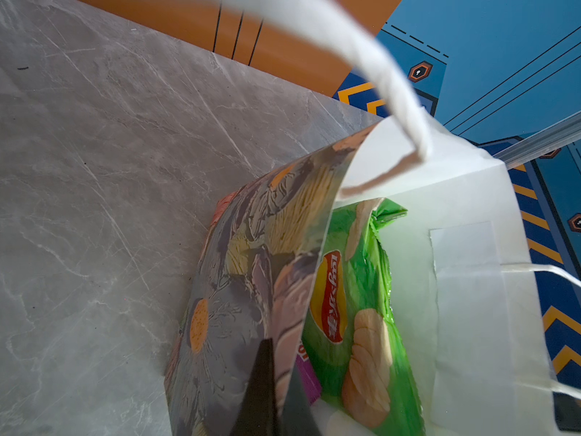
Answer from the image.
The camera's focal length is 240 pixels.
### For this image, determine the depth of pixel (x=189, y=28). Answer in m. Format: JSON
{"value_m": 0.433}

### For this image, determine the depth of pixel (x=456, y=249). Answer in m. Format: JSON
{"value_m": 0.214}

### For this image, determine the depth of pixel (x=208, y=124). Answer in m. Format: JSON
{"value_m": 0.399}

